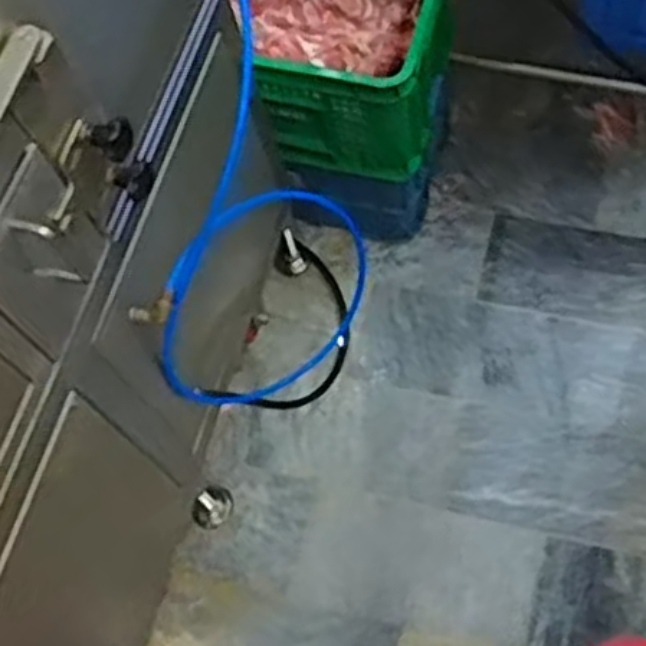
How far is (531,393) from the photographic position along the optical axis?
170.1 centimetres

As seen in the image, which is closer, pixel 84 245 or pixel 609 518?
pixel 84 245

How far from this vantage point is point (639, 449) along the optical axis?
1617mm

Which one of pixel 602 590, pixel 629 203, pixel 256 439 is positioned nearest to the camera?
pixel 602 590

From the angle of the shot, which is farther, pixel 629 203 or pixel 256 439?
pixel 629 203

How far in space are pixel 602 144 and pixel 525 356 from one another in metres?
0.534

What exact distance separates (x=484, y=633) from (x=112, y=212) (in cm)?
93.0

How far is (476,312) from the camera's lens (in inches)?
70.12

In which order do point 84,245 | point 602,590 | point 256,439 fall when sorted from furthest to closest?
1. point 256,439
2. point 602,590
3. point 84,245

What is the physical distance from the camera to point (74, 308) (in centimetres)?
99.2

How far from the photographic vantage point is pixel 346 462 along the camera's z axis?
165.6cm

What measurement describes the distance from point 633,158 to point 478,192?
0.347 metres

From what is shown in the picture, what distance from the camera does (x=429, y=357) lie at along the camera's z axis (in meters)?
1.743

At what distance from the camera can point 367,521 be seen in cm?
161.5

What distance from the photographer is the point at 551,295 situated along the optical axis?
5.820ft

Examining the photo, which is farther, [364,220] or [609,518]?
[364,220]

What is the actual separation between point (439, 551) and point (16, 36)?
1.098 metres

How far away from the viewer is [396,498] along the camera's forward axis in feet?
5.327

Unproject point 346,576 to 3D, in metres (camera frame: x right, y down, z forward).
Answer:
(0.043, 0.423, 1.587)

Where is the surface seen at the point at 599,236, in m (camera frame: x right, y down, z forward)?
(0.550, -0.171, 1.807)

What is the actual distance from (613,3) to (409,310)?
0.838m

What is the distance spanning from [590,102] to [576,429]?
75.0cm

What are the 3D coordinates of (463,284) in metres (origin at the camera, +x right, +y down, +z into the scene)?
(0.280, -0.076, 1.814)
